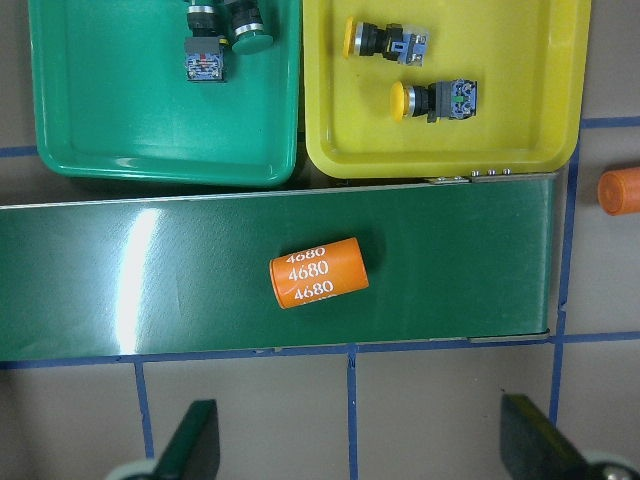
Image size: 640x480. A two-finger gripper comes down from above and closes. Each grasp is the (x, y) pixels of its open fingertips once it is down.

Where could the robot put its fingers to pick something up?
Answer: [[429, 72], [429, 133]]

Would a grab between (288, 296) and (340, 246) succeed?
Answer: No

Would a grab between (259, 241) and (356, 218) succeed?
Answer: No

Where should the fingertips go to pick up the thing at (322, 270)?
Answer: [[308, 236], [327, 303]]

